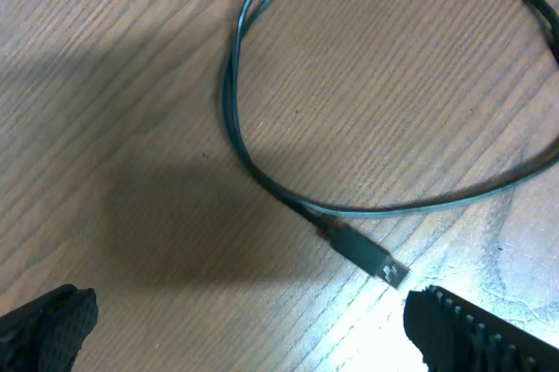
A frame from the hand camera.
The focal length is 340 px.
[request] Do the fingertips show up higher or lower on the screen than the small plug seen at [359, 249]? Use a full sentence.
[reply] In the image, the fingertips appear lower than the small plug seen at [359, 249].
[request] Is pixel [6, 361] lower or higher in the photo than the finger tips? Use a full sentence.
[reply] In the photo, pixel [6, 361] appears lower than the finger tips.
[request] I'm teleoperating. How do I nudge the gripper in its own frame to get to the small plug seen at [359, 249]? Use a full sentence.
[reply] Measured from the fingertips in gripper coordinates, the small plug seen at [359, 249] lies 6.1 centimeters to the right, 4.3 centimeters down and 8.3 centimeters forward.
